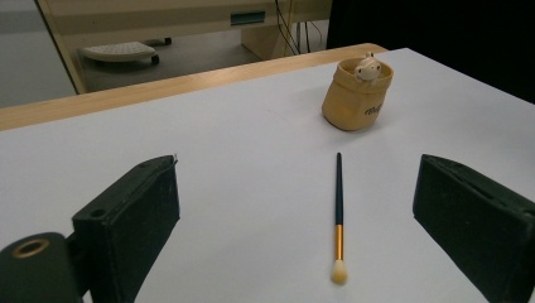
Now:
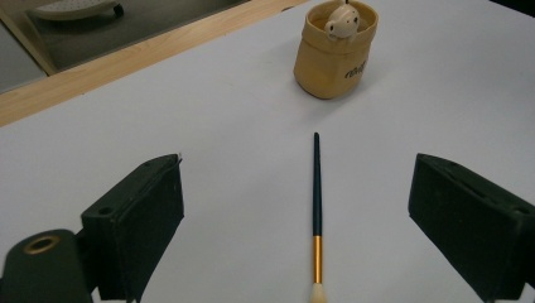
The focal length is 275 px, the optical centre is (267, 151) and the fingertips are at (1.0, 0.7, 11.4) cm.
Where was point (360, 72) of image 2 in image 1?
[376, 112]
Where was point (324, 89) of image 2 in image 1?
[347, 121]
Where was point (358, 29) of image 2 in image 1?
[379, 77]
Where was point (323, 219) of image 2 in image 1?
[344, 214]
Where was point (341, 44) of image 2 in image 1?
[365, 86]
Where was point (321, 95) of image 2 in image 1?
[343, 126]
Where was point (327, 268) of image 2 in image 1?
[347, 250]
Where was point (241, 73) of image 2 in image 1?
[277, 104]
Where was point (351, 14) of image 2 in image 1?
[375, 63]
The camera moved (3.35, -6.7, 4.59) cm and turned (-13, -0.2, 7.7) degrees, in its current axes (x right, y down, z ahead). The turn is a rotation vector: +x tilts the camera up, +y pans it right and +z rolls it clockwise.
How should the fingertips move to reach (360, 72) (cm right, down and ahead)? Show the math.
Same point in image 1: (376, 112)
Lens distortion: small
Corrected for the turn = (376, 112) rotated by (13, 0.2, -7.7) degrees = (374, 29)
Disparity in y = 29 - 72 = -43 px
Pixels from centre = 29 - 151 = -122 px
Depth = (focal length × move down - pixels from centre × move ahead) / disparity = (275 × (-6.7) - (-122) × 4.59) / (-43) = (-1842.5 - (-559.98)) / (-43) = -1282.52 / (-43) = 29.8 cm
Right of the camera = (x - centre x) × depth / focal length = (360 - 267) × 29.8 / 275 = 10.1 cm
Down from the camera = (y - centre y) × depth / focal length = (72 - 151) × 29.8 / 275 = -8.6 cm
From the fingertips = (right, down, depth) - fingertips = (10.1, -8.6, 29.8) - (1.0, 0.7, 11.4) = (9.1, -9.3, 18.4) cm
If I closed now, would that point be between the fingertips? no
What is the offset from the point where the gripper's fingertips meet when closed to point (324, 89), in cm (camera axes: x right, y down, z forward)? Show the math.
Same point in image 1: (347, 121)
Lens distortion: small
Corrected for the turn = (347, 121) rotated by (13, 0.2, -7.7) degrees = (343, 44)
Disparity in y = 44 - 89 = -45 px
Pixels from centre = 44 - 151 = -107 px
Depth = (focal length × move down - pixels from centre × move ahead) / disparity = (275 × (-6.7) - (-107) × 4.59) / (-45) = (-1842.5 - (-491.13)) / (-45) = -1351.37 / (-45) = 30.0 cm
Right of the camera = (x - centre x) × depth / focal length = (324 - 267) × 30.0 / 275 = 6.2 cm
Down from the camera = (y - centre y) × depth / focal length = (89 - 151) × 30.0 / 275 = -6.8 cm
From the fingertips = (right, down, depth) - fingertips = (6.2, -6.8, 30.0) - (1.0, 0.7, 11.4) = (5.2, -7.5, 18.6) cm
If I closed now, would that point be between the fingertips? no
